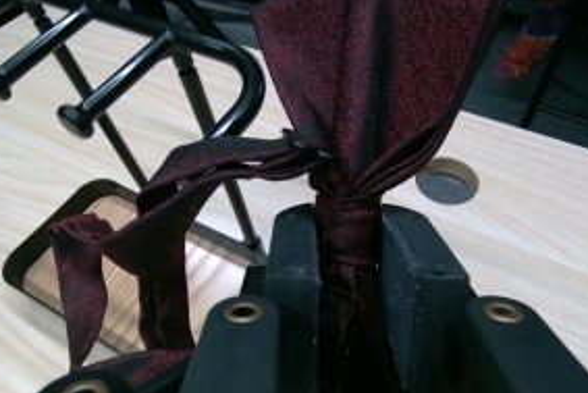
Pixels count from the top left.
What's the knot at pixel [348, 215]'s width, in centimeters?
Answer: 1.3 centimeters
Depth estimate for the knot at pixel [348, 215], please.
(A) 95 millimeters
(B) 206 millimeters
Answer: A
